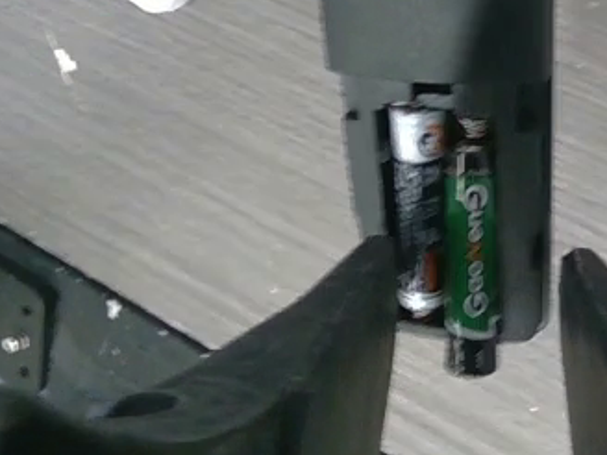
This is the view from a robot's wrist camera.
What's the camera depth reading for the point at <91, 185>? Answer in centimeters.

37.9

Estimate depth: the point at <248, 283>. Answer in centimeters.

34.7

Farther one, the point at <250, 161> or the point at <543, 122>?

point at <250, 161>

